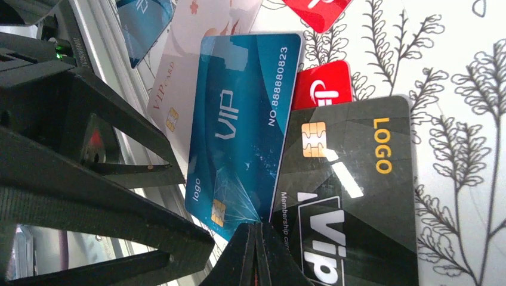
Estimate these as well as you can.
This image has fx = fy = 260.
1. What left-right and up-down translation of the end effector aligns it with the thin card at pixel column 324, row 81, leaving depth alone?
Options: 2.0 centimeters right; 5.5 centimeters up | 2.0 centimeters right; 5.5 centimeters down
2.0 centimeters right; 5.5 centimeters up
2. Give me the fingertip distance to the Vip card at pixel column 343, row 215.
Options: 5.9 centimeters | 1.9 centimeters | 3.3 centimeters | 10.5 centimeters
3.3 centimeters
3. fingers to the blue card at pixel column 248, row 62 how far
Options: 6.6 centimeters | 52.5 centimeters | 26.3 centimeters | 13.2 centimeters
6.6 centimeters
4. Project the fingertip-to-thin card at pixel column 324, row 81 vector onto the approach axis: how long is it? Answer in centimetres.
1.0 centimeters
